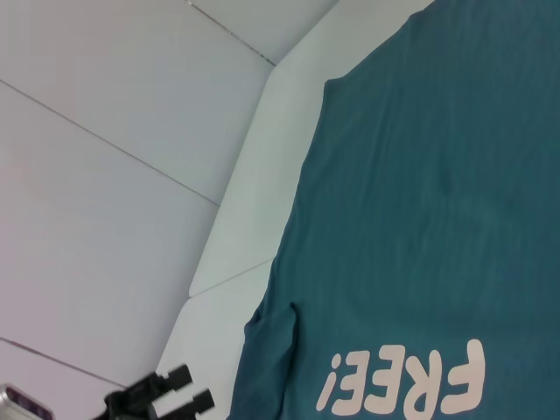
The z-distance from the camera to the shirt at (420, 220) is 47 centimetres.
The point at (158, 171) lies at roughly 102 centimetres from the camera.
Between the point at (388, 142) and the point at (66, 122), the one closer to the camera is the point at (388, 142).
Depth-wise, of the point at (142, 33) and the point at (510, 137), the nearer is the point at (510, 137).
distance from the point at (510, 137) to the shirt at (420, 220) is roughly 10 centimetres
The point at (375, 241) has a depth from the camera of 52 centimetres.
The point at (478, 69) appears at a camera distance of 51 centimetres.
